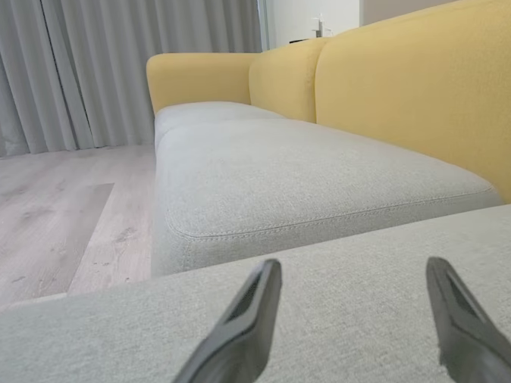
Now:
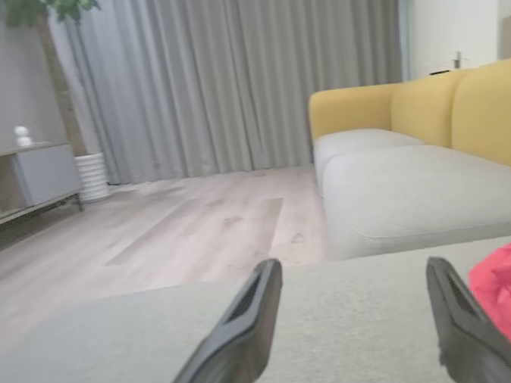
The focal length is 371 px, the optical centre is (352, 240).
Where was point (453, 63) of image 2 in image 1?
[314, 34]
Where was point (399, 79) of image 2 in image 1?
[257, 49]
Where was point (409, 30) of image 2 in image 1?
out of view
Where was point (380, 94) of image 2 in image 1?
[235, 63]
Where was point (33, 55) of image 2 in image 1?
out of view
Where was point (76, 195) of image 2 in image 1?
out of view
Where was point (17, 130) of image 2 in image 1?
out of view
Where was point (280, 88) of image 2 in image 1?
[109, 49]
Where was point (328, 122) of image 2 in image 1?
[171, 92]
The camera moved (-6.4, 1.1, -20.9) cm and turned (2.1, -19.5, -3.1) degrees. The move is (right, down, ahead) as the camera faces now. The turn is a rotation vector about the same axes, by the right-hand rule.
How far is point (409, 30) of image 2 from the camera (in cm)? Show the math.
In image 1: out of view, so can't triangulate
Depth: about 315.6 cm
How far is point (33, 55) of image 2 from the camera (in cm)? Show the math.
In image 1: out of view, so can't triangulate
Depth: about 265.7 cm
